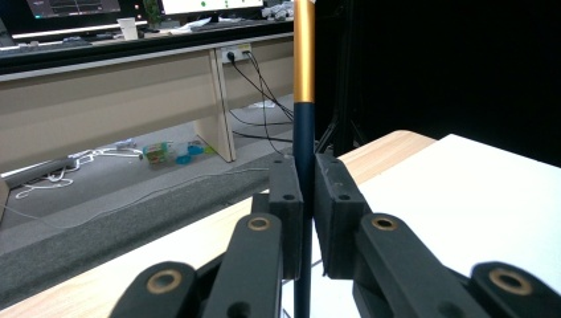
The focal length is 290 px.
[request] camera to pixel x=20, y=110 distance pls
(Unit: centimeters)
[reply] I'd estimate 115.3 centimeters.
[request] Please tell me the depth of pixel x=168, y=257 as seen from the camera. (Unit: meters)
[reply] It's about 0.337 meters away.
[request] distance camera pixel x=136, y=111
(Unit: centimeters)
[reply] Approximately 139.3 centimeters.
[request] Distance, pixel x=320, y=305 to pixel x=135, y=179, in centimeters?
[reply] That's roughly 175.3 centimeters.
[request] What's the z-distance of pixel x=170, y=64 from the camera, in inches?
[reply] I'd say 54.2 inches.
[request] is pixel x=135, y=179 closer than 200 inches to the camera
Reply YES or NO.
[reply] YES.
